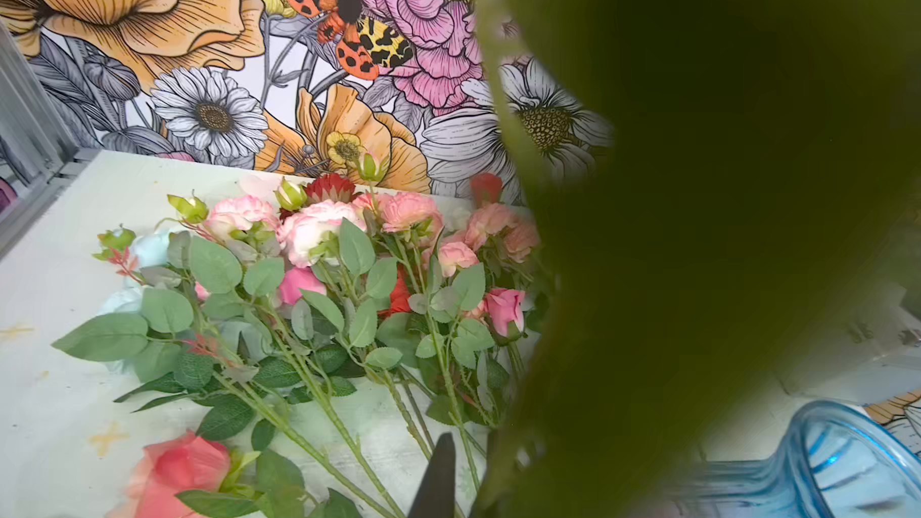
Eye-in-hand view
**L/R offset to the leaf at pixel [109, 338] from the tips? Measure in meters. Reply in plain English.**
It's 0.282 meters left.

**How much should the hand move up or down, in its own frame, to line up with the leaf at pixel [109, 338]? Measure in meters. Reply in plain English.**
Go 0.081 meters down.

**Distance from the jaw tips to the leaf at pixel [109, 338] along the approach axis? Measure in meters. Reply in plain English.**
Close to 0.146 meters.

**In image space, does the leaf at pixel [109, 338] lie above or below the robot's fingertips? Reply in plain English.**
In the picture, the leaf at pixel [109, 338] is above the robot's fingertips.

